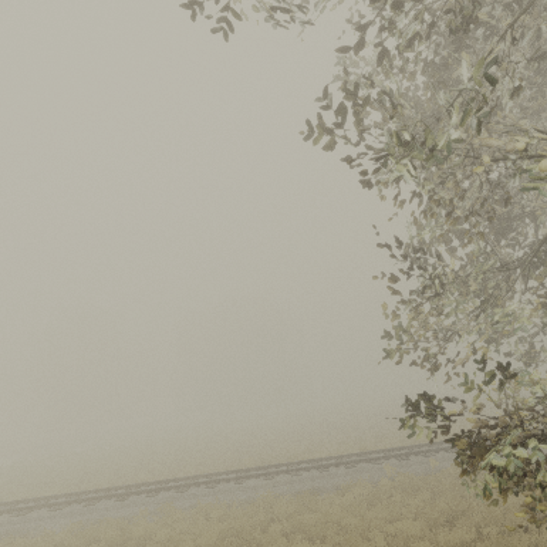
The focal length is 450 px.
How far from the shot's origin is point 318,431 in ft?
108

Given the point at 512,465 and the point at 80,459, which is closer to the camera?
the point at 512,465

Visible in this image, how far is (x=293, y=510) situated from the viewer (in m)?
13.1

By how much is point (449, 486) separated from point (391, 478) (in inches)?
114

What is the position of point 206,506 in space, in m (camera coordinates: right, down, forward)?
(-2.16, 7.67, 14.15)

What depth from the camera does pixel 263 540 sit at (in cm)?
1082

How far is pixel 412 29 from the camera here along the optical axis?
19.0ft

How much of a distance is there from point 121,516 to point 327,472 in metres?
7.39

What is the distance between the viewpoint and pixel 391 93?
6.29m

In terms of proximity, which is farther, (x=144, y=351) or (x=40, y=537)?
(x=144, y=351)

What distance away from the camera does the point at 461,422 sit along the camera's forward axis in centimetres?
2629

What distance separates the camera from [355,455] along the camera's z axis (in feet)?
61.1

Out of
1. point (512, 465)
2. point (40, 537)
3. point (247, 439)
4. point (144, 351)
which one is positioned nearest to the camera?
point (512, 465)

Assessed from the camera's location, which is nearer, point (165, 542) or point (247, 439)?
point (165, 542)

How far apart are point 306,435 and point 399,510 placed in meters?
19.9

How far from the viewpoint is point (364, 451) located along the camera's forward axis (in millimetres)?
20375

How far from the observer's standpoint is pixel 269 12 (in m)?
5.83

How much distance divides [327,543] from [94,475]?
1944cm

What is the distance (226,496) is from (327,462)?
512 cm

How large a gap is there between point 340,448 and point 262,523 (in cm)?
1188

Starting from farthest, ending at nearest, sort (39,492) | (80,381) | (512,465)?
(80,381) > (39,492) > (512,465)
